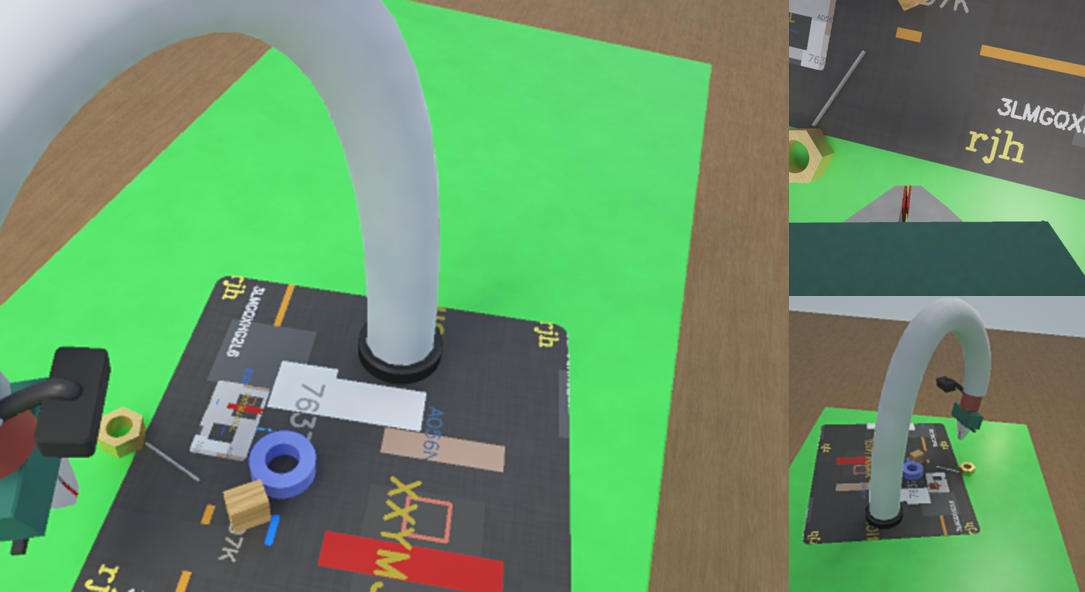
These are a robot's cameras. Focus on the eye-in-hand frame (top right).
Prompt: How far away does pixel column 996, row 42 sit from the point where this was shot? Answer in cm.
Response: 19.8 cm.

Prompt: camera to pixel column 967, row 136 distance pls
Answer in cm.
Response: 20.8 cm.

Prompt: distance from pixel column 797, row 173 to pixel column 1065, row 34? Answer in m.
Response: 0.210 m.

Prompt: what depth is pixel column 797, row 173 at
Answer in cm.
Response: 20.1 cm.

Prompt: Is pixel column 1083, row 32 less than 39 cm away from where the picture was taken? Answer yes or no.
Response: Yes.

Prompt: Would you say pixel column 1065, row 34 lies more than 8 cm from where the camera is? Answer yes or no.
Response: Yes.

